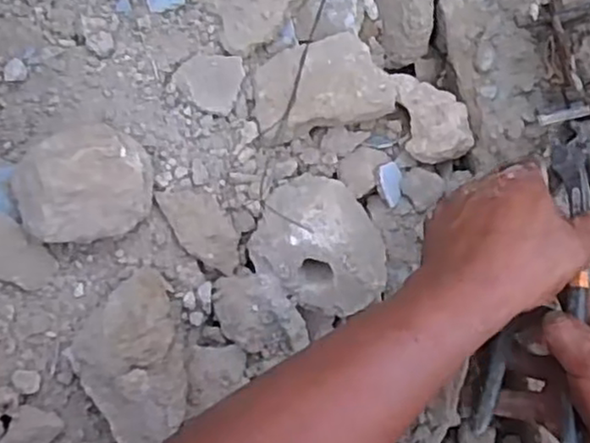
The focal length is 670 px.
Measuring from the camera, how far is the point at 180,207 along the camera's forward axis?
483 mm

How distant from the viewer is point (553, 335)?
0.412 metres

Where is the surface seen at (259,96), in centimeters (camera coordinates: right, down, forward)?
(-2.6, -9.9, 51.2)

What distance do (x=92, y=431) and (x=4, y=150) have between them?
0.660 feet

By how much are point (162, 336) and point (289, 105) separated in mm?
187

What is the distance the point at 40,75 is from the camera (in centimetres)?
49.9

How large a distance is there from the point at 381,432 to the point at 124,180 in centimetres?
23.3

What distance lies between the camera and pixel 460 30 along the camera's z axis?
50.2 cm

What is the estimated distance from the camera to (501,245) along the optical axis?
0.383m

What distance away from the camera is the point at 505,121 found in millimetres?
498

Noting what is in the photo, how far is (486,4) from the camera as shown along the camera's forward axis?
49.5 centimetres

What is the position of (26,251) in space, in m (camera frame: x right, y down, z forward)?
(-0.170, 0.016, 0.453)

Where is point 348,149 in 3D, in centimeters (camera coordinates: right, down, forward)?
(4.5, -6.0, 52.9)

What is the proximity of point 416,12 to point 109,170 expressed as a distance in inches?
10.24

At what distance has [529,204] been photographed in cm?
39.3

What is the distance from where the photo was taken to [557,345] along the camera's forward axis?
16.14 inches
